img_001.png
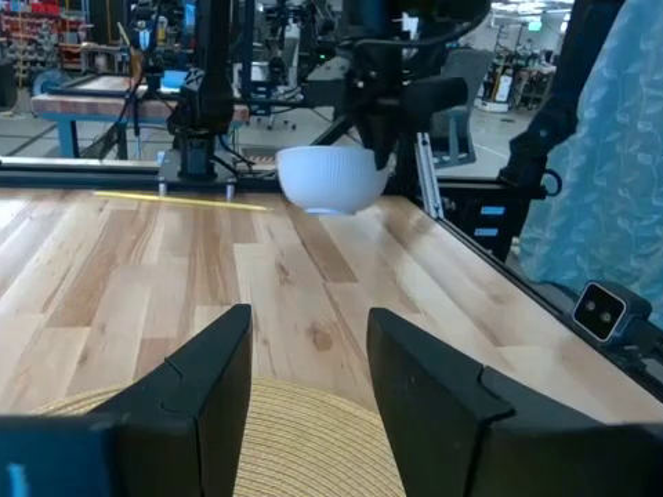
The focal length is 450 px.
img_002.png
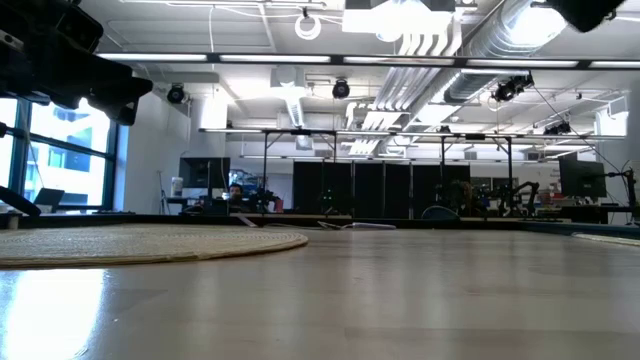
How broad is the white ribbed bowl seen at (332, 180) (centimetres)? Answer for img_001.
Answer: About 8.0 cm
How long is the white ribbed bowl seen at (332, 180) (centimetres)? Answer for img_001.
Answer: About 12.9 cm
